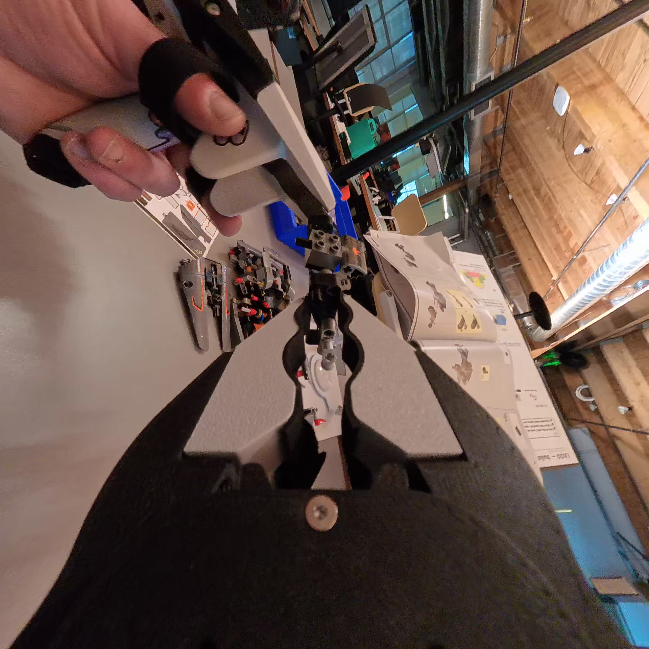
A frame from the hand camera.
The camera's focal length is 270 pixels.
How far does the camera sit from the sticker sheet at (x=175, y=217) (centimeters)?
about 32.4 cm
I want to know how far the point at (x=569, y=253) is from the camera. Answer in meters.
about 4.671 m
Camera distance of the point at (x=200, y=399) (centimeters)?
about 7.6 cm
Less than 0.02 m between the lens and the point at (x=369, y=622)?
no
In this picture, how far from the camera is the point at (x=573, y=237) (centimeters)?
about 449.8 cm
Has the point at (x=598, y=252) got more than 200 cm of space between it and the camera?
yes
